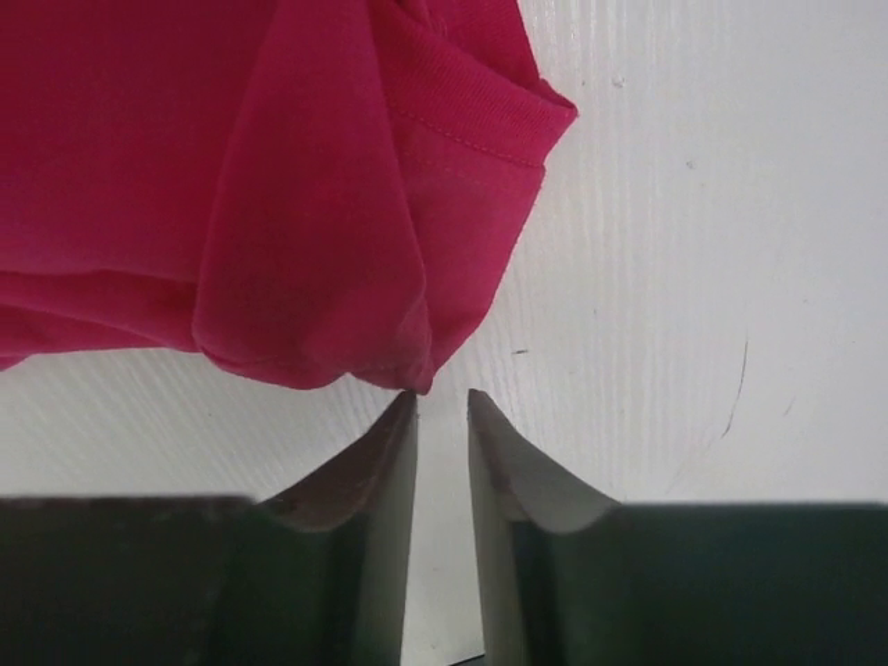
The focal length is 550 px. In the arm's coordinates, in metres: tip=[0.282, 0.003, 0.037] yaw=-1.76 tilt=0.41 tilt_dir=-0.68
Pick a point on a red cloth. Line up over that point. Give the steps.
Red cloth: pixel (285, 188)
Going straight down, the gripper lands at: (428, 376)
Error right in the image ≈ -0.032 m
Error up in the image ≈ 0.058 m
Image right, in the arm's axes = (cos(yaw), sin(yaw)) = (cos(-1.76), sin(-1.76)) = (-0.188, -0.982)
Image up, in the arm's axes = (-sin(yaw), cos(yaw)) = (0.982, -0.188)
Move = error right * image right + error up * image up = -0.032 * (-0.188, -0.982) + 0.058 * (0.982, -0.188) = (0.063, 0.021) m
New position = tip + move = (0.282, 0.003) + (0.063, 0.021) = (0.345, 0.024) m
Length of the move = sqrt(0.063^2 + 0.021^2) = 0.066 m
Lined up already (within 0.02 m)? 0.066 >= 0.02, so no
